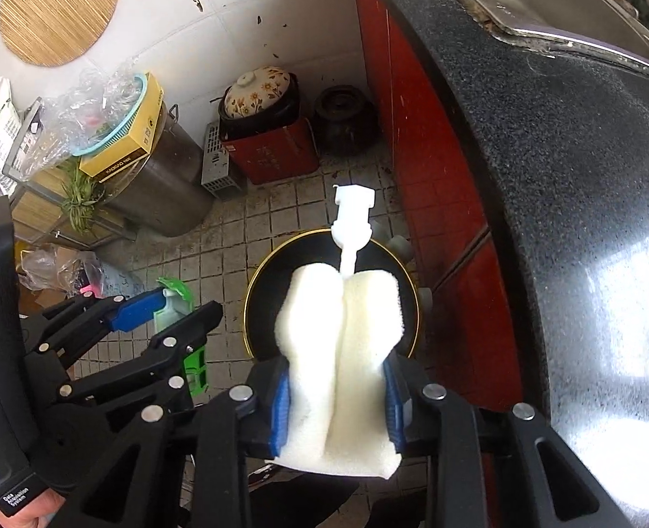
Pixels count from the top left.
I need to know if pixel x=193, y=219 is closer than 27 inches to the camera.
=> No
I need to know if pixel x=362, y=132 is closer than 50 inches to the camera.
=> Yes
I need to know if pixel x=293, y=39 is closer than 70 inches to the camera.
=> Yes
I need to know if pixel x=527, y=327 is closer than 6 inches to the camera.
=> Yes
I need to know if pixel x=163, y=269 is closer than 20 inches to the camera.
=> No
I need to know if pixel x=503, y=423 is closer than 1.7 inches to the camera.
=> No
